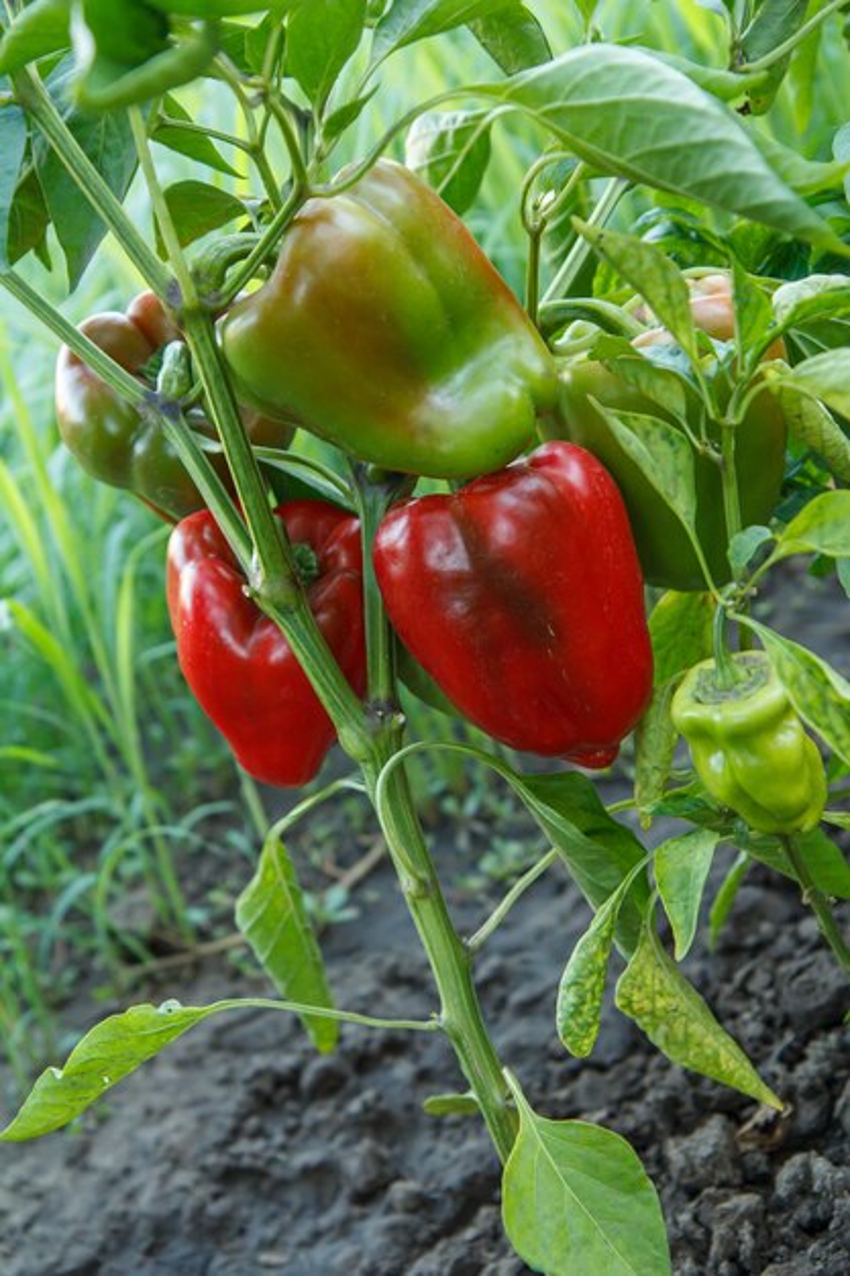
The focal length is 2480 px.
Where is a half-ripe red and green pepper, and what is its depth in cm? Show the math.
Pixel: (394, 337)
Edge pixels: (280, 255), (533, 435)
Size in the image = √((533 - 280)² + (435 - 255)²) = 310 px
Physical size ≈ 9.0 cm
Depth = focal length × physical size / size in the image = 2480 × 9.0 / 310 = 72.0 cm
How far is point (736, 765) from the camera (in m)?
0.683
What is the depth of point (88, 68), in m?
0.583
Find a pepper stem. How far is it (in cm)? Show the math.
Pixel: (724, 653)
Edge pixels: (718, 608), (728, 689)
Size in the image = √((728 - 718)² + (689 - 608)²) = 82 px
Physical size ≈ 2.3 cm
Depth = focal length × physical size / size in the image = 2480 × 2.3 / 82 = 69.6 cm
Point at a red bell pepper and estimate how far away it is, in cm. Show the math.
Pixel: (526, 602)
Edge pixels: (469, 484), (604, 765)
Size in the image = √((604 - 469)² + (765 - 484)²) = 312 px
Physical size ≈ 9.2 cm
Depth = focal length × physical size / size in the image = 2480 × 9.2 / 312 = 73.1 cm
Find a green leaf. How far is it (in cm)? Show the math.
Pixel: (659, 133)
Edge pixels: (524, 72), (842, 247)
Size in the image = √((842 - 524)² + (247 - 72)²) = 363 px
Physical size ≈ 9.1 cm
Depth = focal length × physical size / size in the image = 2480 × 9.1 / 363 = 62.2 cm
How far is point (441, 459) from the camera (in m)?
0.725
